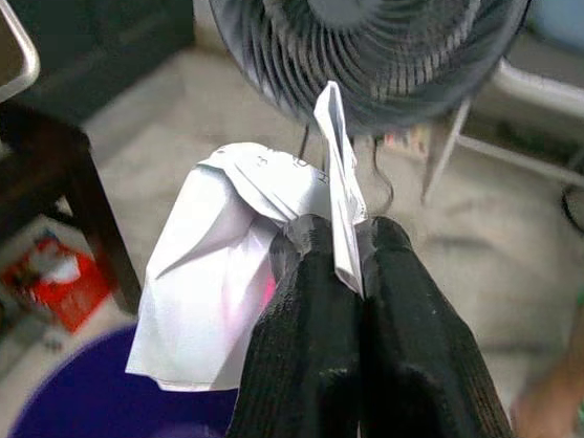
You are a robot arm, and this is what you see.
Looking at this photo, is the point at x=431, y=298 farther from the camera than the crumpled white paper at x=230, y=272? Answer yes or no.
No.
Which is the more faraway one, the point at x=394, y=187 or the point at x=219, y=181?
The point at x=394, y=187.
For this image, is the point at x=509, y=22 less than 60 cm away from the camera? Answer yes or no.
Yes.
Please determine how far apart the point at x=394, y=187 and the crumpled white paper at x=230, y=272 are.
106.1 cm.
